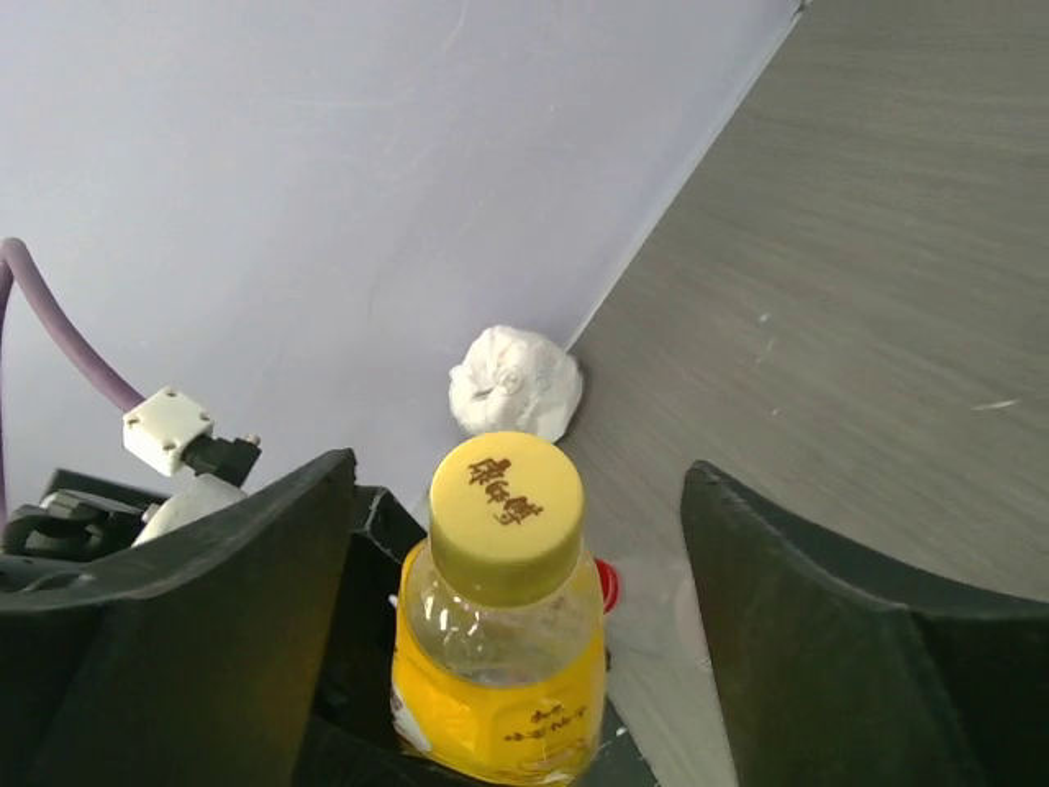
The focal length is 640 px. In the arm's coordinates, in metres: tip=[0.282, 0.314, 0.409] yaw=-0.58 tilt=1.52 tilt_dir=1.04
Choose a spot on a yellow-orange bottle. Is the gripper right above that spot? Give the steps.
Yellow-orange bottle: pixel (500, 638)
Where the gripper would land: (1006, 701)
Offset right in the picture ≈ -0.014 m
Offset up in the picture ≈ -0.033 m, ignoring height (the point only appears above the landing spot because of the viewpoint)
Picture right, in the arm's axes = (cos(yaw), sin(yaw)) = (cos(-0.58), sin(-0.58)) = (0.836, -0.548)
Picture up, in the arm's axes = (-sin(yaw), cos(yaw)) = (0.548, 0.836)
Move = offset right × picture right + offset up × picture up = -0.014 × (0.836, -0.548) + (-0.033) × (0.548, 0.836) = (-0.030, -0.020) m
New position = tip + move = (0.282, 0.314) + (-0.030, -0.020) = (0.252, 0.294) m
Length of the move = √((-0.030)² + (-0.020)²) = 0.036 m
Lined up (within 0.02 m)? 0.036 ≥ 0.02, so no
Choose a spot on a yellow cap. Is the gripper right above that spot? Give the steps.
Yellow cap: pixel (508, 487)
Where the gripper would land: (1006, 701)
Offset right in the picture ≈ 0.011 m, ignoring height (the point only appears left of the landing spot because of the viewpoint)
Offset up in the picture ≈ -0.013 m, ignoring height (the point only appears above the landing spot because of the viewpoint)
Picture right, in the arm's axes = (cos(yaw), sin(yaw)) = (cos(-0.58), sin(-0.58)) = (0.836, -0.548)
Picture up, in the arm's axes = (-sin(yaw), cos(yaw)) = (0.548, 0.836)
Move = offset right × picture right + offset up × picture up = 0.011 × (0.836, -0.548) + (-0.013) × (0.548, 0.836) = (0.002, -0.017) m
New position = tip + move = (0.282, 0.314) + (0.002, -0.017) = (0.284, 0.297) m
Length of the move = √(0.002² + (-0.017)²) = 0.017 m
Lined up (within 0.02 m)? 0.017 < 0.02, so yes
